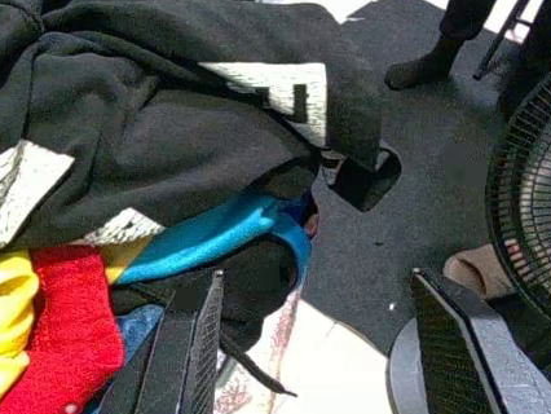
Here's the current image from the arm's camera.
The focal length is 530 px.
the surface at [102, 176] or the surface at [327, 299] farther away ... The surface at [327, 299]
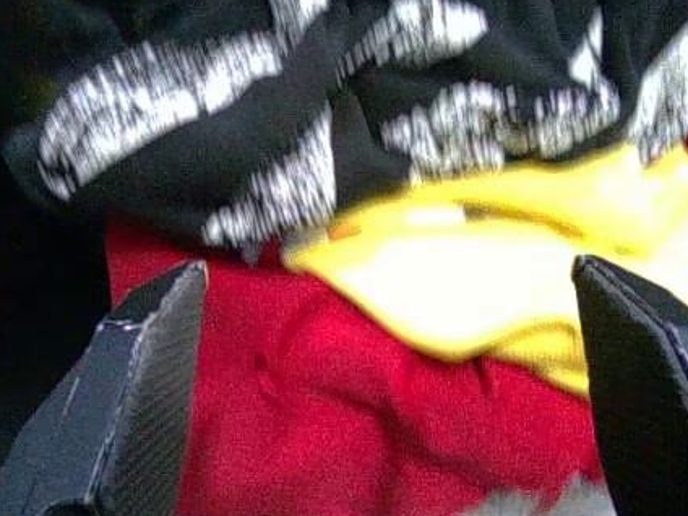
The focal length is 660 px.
the surface at [158, 513] or the surface at [636, 55] farther away ... The surface at [636, 55]
